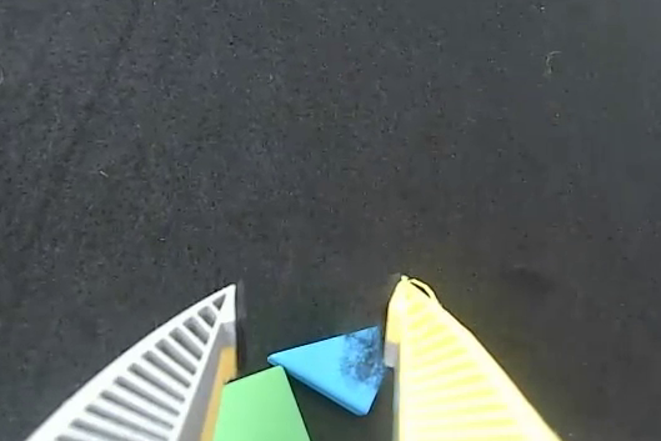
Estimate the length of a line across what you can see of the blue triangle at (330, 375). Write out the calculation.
Real span ≈ 2.0 cm
Endpoints: (322, 340), (338, 404)
Span in the image = sqrt((338 - 322)^2 + (404 - 340)^2) = 66 px
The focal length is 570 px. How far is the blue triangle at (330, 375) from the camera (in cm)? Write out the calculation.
Distance = focal length * real span / span in the image = 570 * 2.0 / 66 = 17.3 cm
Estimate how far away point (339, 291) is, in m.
0.193
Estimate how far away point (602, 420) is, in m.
0.190
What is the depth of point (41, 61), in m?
0.209
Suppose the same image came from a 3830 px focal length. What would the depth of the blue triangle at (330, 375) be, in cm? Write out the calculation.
Distance = focal length * real span / span in the image = 3830 * 2.0 / 66 = 116.1 cm
